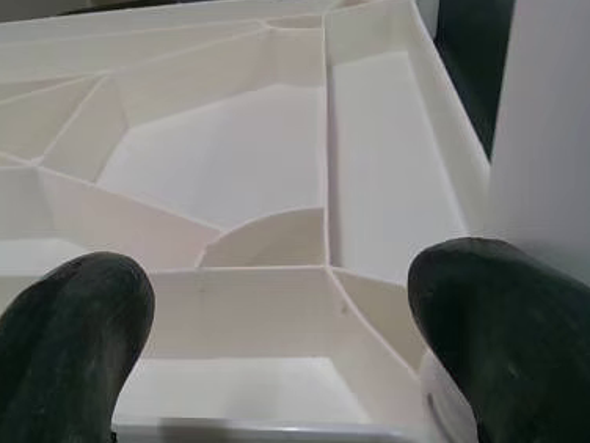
Distance, the surface at (x=160, y=132) to the surface at (x=584, y=275) (centimetres)? No need to be exact. Format: JSON
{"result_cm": 21}

Answer this for the image: the surface at (x=160, y=132) closer to the camera than the surface at (x=389, y=91)? Format: JSON
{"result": true}

Ranking the surface at (x=490, y=226) and the surface at (x=74, y=292) by distance from the camera, which comes out farther? Format: JSON
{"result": "surface at (x=490, y=226)"}

Using depth, how far is the surface at (x=490, y=226) from the surface at (x=74, y=292) (centimetres)? No need to be exact. Format: JSON
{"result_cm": 6}

Give me the range from the camera to the surface at (x=493, y=327). I need it in centimetres. No need to be exact. Format: JSON
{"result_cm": 8}

I'd like to know the distance between the surface at (x=589, y=146) and the surface at (x=389, y=91). I need it in centimetres. No need to be exact. Format: JSON
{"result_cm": 25}

